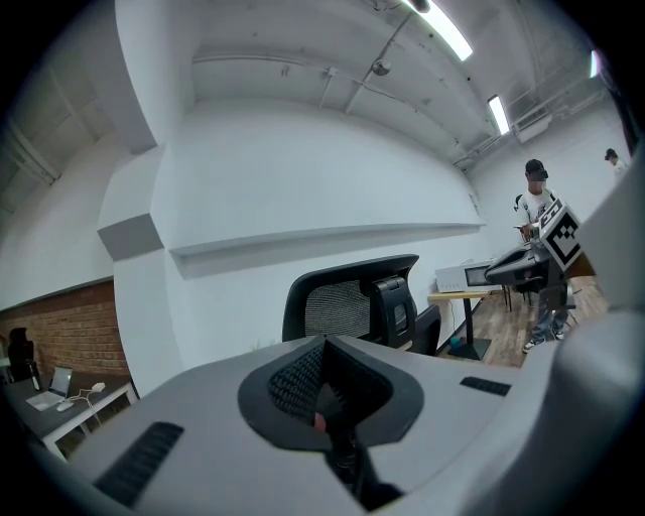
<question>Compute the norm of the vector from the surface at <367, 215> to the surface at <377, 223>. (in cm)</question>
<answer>About 10.9 cm.</answer>
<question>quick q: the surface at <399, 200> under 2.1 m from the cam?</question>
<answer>Yes.</answer>
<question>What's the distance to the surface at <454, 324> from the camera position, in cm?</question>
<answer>About 153.1 cm.</answer>
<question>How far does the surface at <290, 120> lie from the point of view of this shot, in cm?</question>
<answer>About 112.4 cm.</answer>
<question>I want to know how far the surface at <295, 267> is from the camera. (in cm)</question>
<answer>About 103.6 cm.</answer>
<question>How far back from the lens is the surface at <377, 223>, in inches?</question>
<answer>About 46.6 in.</answer>
